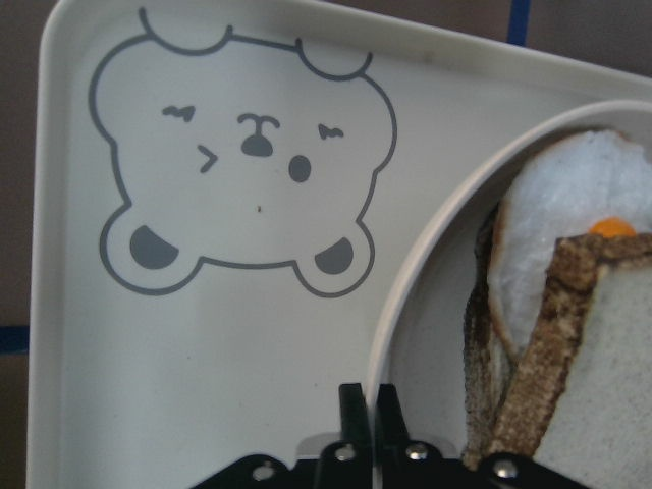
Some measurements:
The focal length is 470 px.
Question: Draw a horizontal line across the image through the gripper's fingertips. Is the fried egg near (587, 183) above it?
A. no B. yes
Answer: B

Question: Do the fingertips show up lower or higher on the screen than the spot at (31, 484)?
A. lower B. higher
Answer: B

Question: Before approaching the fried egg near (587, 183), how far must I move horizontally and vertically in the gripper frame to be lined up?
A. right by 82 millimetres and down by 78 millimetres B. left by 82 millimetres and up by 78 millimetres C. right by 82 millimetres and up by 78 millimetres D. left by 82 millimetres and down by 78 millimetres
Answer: C

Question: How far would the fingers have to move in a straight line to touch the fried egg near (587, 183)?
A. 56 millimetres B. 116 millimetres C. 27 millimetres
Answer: B

